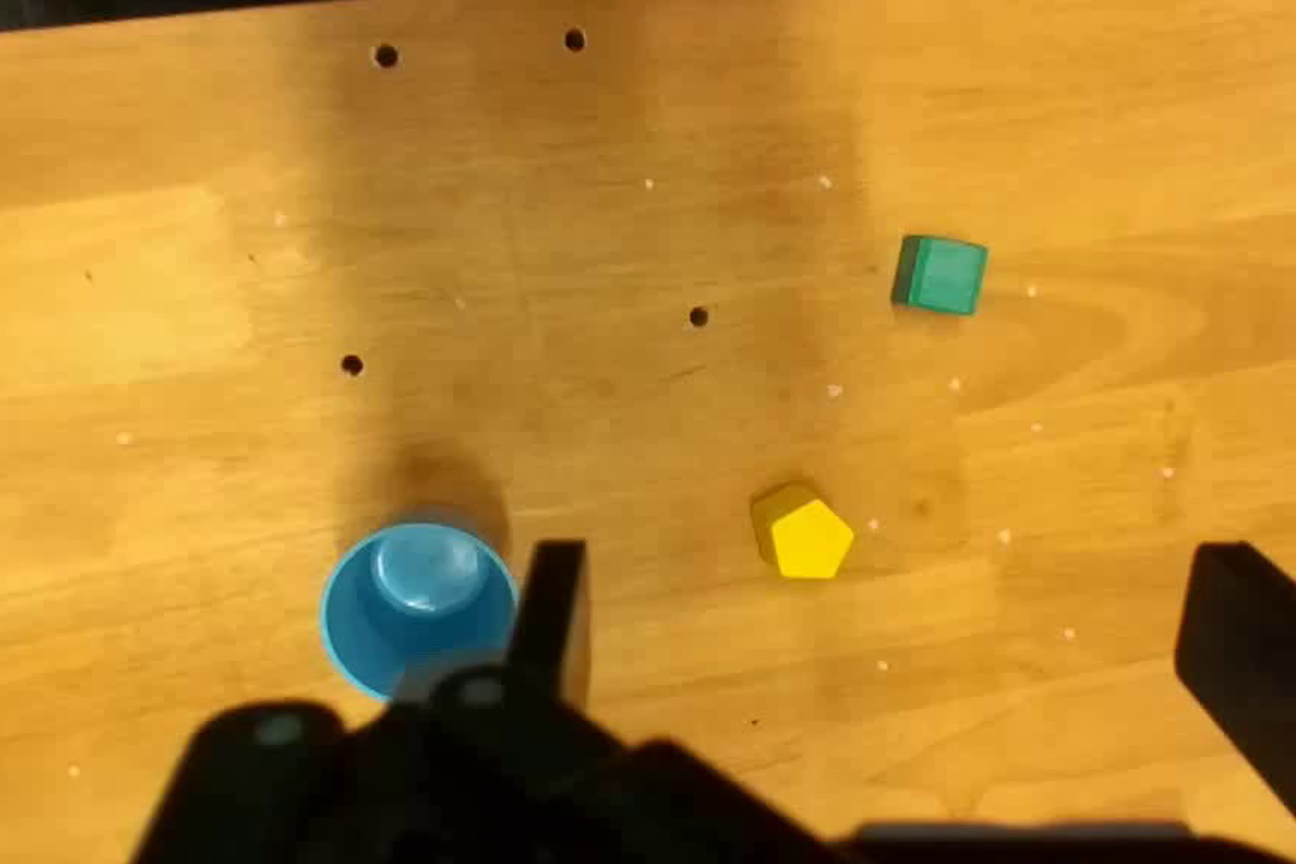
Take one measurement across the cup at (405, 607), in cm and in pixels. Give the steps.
True size ≈ 9.0 cm
Opposite edges: (324, 644), (504, 564)
Size in pixels = √((504 - 324)² + (644 - 564)²) = 197 px
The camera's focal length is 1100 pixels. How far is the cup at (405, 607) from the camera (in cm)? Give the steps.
Depth = focal length · true size / size in pixels = 1100 · 9.0 / 197 = 50.3 cm
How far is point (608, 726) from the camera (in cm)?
54.0
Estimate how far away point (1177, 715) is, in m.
0.602
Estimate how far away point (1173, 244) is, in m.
0.548
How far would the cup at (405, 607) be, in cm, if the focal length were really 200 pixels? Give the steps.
Depth = focal length · true size / size in pixels = 200 · 9.0 / 197 = 9.1 cm
